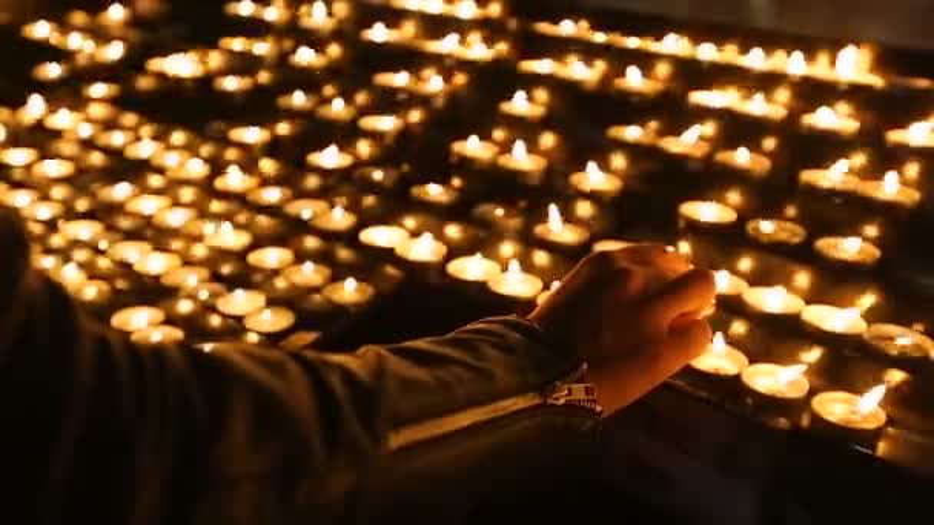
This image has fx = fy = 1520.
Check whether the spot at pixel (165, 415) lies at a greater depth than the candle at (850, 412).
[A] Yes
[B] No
[B] No
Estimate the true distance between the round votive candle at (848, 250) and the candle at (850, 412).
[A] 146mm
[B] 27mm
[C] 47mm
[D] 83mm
[A] 146mm
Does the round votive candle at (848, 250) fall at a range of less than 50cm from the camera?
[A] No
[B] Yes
[A] No
